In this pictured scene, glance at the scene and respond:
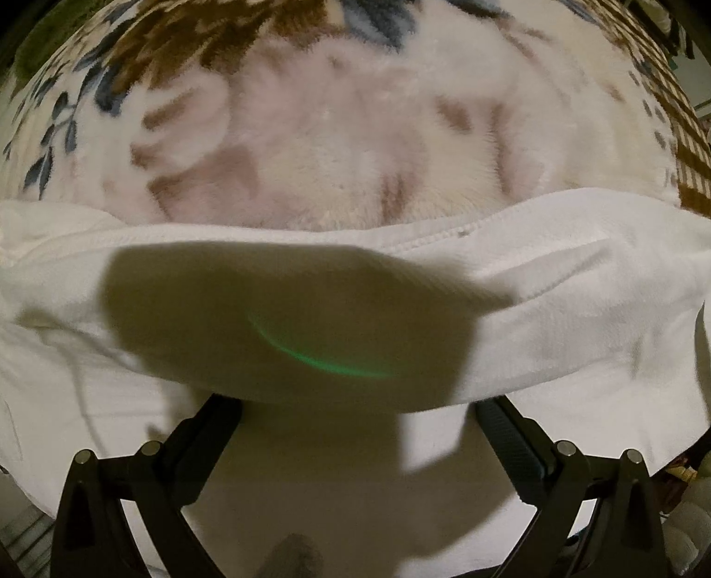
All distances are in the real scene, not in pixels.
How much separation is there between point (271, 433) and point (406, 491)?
51mm

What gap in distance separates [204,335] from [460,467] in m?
0.094

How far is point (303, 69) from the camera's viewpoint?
7.2cm

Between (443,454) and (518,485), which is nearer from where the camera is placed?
(518,485)

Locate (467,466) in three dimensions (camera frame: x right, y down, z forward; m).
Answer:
(0.041, 0.064, 0.082)

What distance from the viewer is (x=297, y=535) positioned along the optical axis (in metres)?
0.073

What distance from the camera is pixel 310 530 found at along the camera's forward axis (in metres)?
0.074

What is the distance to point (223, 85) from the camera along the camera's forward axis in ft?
0.233

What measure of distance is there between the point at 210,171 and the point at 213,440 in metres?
0.083

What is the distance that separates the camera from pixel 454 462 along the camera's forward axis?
0.083m

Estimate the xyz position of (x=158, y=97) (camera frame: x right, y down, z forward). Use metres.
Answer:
(-0.073, -0.073, 0.069)

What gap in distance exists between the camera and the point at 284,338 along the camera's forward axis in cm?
6.7

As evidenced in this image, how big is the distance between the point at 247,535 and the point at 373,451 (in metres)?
0.063

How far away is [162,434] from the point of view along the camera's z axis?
0.244 ft

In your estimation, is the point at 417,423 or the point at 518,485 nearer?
the point at 518,485

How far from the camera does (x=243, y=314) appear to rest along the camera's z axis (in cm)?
6.6

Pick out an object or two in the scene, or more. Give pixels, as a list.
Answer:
- white pants (565, 313)
